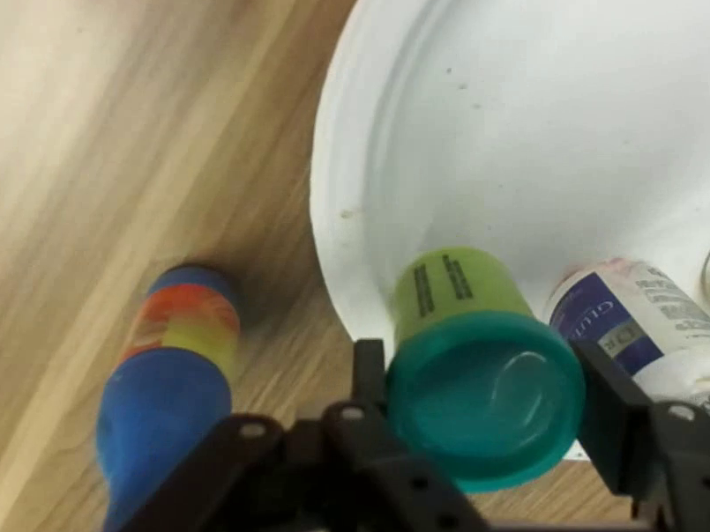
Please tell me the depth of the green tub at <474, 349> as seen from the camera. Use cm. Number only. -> 14.6
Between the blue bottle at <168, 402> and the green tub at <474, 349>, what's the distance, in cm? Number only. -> 7.3
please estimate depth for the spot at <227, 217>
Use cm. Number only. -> 20.7
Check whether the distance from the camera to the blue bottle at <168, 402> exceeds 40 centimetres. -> No
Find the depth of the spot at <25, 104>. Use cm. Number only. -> 18.7
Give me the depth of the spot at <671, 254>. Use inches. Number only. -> 8.9
